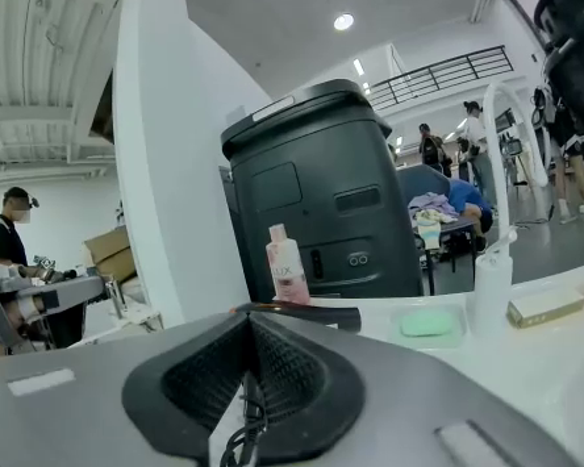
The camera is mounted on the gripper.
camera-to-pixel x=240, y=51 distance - 3.51 metres.
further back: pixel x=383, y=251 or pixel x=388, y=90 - Pixel x=388, y=90.
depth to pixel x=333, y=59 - 4.52 metres.
